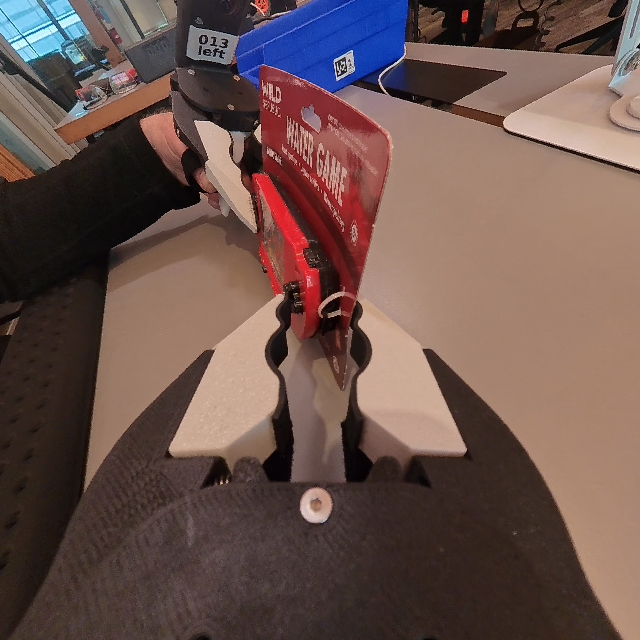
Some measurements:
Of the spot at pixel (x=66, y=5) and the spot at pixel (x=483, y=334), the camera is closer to the spot at pixel (x=483, y=334).
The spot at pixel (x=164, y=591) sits 4.0cm from the camera.
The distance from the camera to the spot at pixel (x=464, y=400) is 7.5cm.
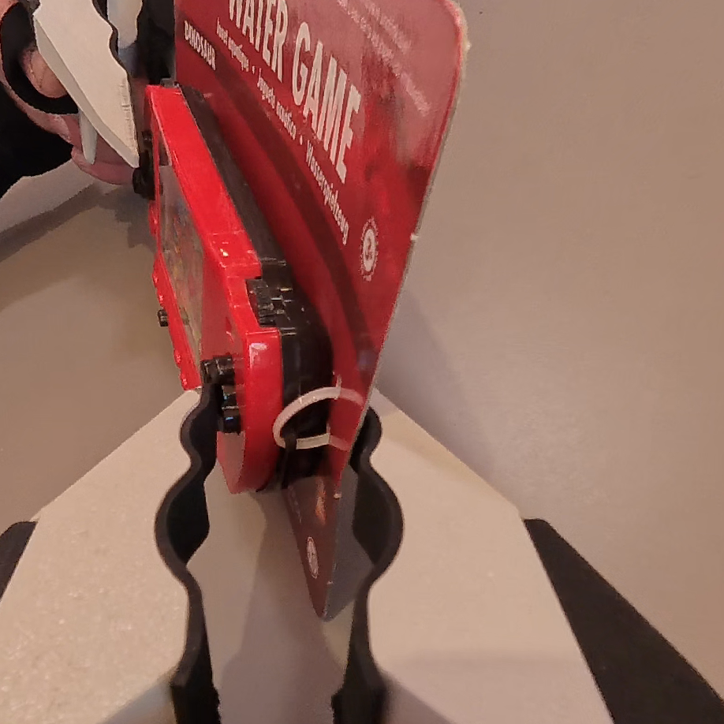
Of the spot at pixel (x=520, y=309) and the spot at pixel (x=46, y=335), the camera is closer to the spot at pixel (x=520, y=309).
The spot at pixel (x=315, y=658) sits 16.5cm from the camera.
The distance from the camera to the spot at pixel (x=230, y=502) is 21.0cm.
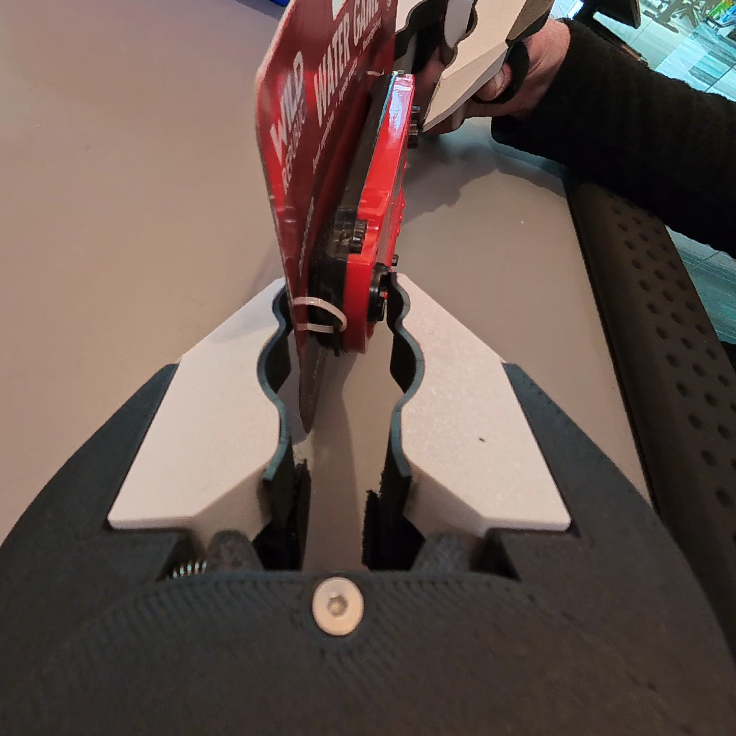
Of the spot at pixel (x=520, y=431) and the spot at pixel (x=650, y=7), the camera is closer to the spot at pixel (x=520, y=431).
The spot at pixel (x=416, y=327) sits 10.5cm from the camera.
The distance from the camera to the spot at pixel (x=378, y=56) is 17.0cm.
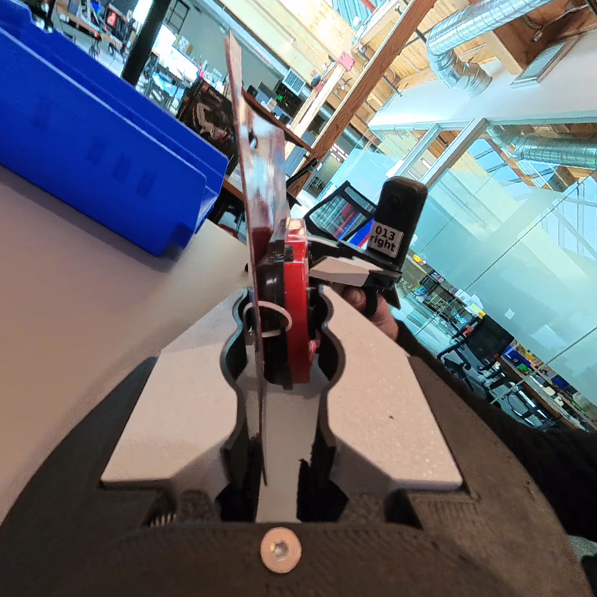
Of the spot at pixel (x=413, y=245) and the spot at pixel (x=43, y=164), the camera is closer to the spot at pixel (x=43, y=164).
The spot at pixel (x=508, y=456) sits 6.7cm from the camera.
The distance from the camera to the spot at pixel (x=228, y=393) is 7.8cm.
